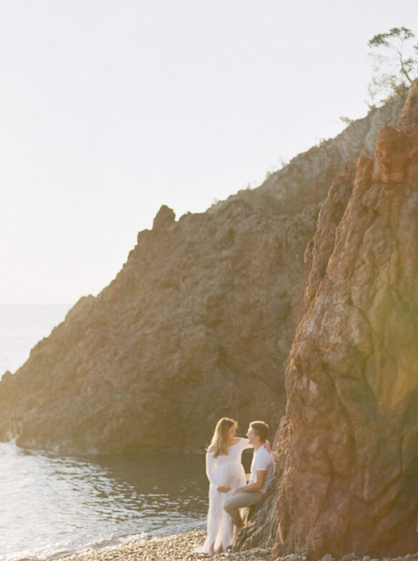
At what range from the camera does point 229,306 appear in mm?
34383

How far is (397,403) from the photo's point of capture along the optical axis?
1207 centimetres

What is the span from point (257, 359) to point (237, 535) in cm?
1815

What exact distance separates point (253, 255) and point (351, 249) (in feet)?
71.7

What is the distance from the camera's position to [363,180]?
44.3ft

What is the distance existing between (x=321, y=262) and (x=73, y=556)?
396 inches

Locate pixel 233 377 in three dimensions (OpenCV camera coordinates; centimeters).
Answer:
(106, 420, 3353)

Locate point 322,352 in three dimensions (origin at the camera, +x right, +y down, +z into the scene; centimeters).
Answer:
(189, 119, 1286)

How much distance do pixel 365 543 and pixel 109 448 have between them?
2244 cm

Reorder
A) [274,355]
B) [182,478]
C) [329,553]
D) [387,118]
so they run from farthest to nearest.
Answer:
1. [387,118]
2. [274,355]
3. [182,478]
4. [329,553]

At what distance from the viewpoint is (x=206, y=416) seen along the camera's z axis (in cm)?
3321

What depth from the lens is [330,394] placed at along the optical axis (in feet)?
42.0

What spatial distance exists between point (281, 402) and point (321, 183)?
1391 cm

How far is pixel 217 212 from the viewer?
3815 centimetres

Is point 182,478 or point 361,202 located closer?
point 361,202

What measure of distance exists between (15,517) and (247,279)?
15200 mm

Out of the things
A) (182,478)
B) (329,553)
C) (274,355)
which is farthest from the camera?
(274,355)

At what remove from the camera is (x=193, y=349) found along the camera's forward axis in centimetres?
3350

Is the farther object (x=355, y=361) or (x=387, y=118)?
(x=387, y=118)

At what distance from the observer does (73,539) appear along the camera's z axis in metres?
21.2

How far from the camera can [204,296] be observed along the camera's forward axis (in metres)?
34.9

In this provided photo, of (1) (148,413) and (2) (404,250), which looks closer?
(2) (404,250)

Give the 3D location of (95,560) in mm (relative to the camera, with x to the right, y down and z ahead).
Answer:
(-2654, 6533, 18090)
